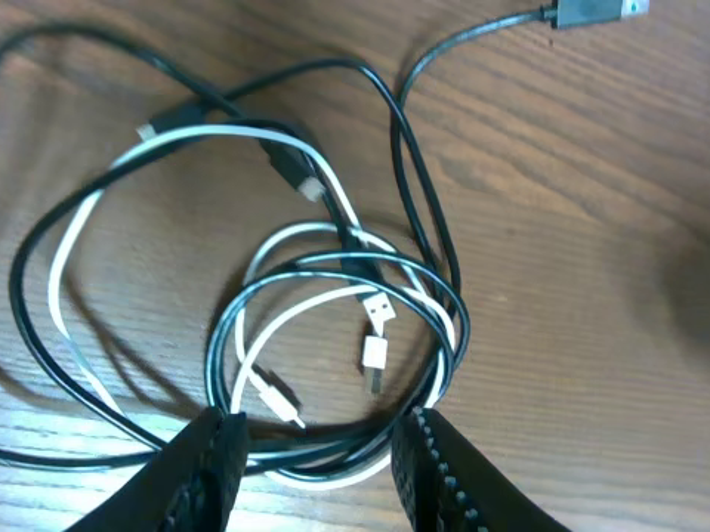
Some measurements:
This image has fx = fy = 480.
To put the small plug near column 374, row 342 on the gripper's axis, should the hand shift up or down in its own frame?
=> Move down.
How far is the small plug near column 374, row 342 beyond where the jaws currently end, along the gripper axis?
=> 12.3 centimetres ahead.
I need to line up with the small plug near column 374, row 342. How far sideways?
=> Roughly 2.6 centimetres to the right.
